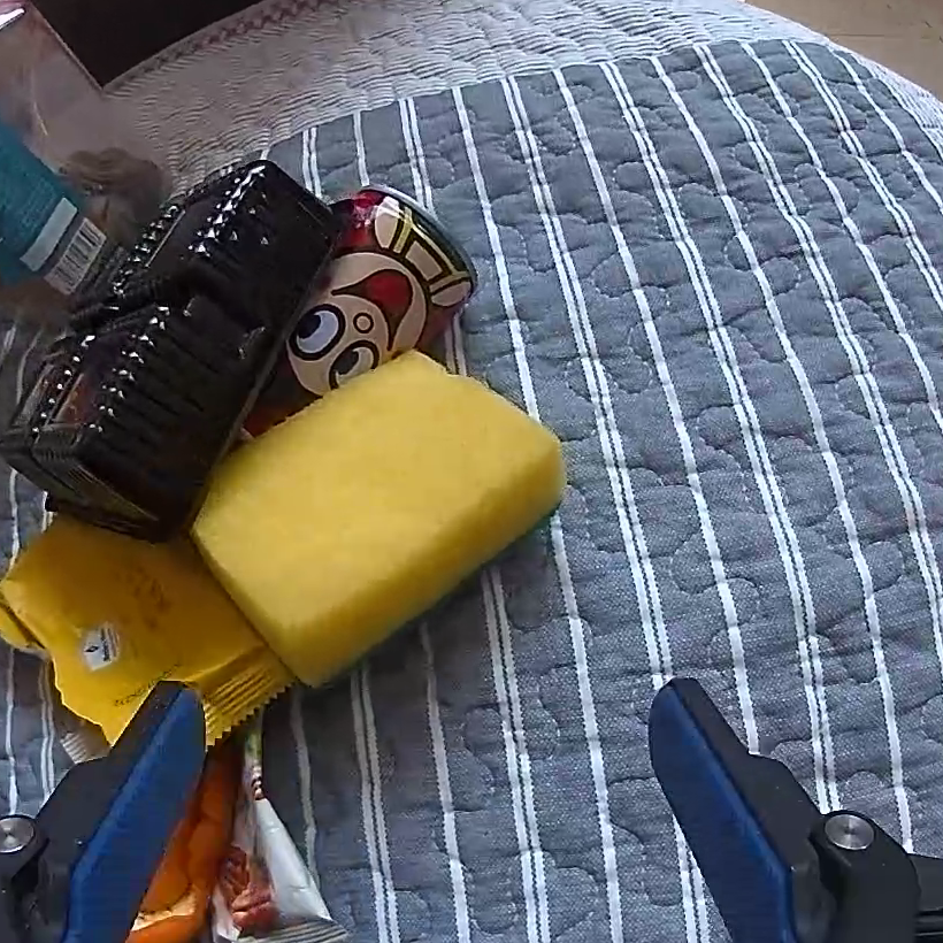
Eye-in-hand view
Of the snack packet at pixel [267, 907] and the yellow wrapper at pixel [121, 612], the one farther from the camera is the yellow wrapper.
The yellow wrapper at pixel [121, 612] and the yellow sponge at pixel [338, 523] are 9 centimeters apart.
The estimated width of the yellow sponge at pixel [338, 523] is 9 centimeters.
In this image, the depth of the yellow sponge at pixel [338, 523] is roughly 16 centimeters.
